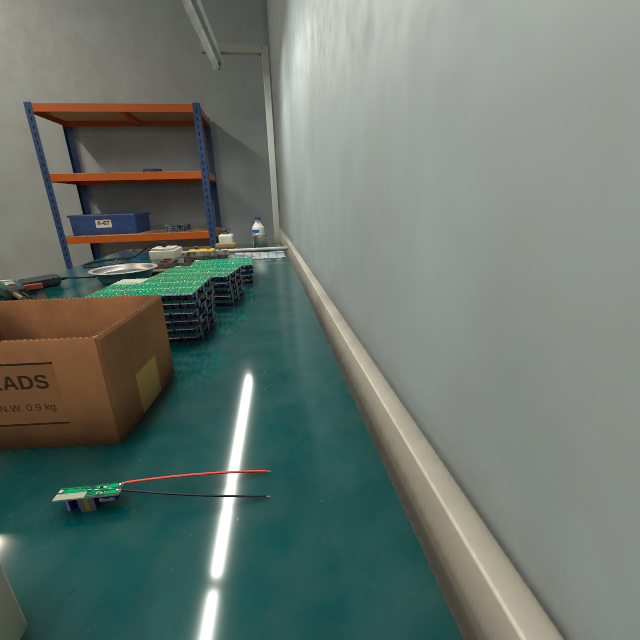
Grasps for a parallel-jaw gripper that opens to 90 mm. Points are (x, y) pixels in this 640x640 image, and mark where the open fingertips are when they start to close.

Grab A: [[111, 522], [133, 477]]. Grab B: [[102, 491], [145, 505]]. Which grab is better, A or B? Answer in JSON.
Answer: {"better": "A", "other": "too_narrow"}

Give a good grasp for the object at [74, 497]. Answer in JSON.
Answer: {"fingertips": [[86, 526], [137, 478]]}

